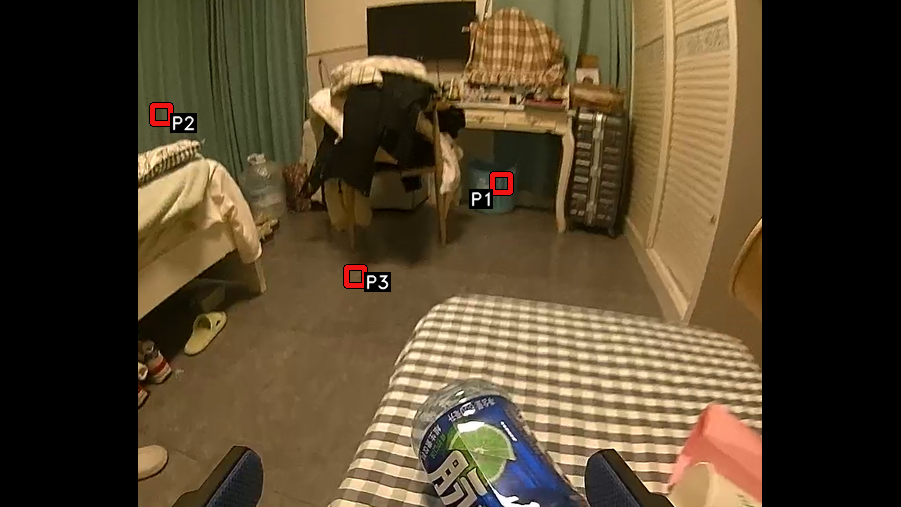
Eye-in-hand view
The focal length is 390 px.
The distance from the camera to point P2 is 2.26 m.
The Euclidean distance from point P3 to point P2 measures 2.21 m.
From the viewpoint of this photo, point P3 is 1.66 m away.
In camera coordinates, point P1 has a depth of 2.37 m.
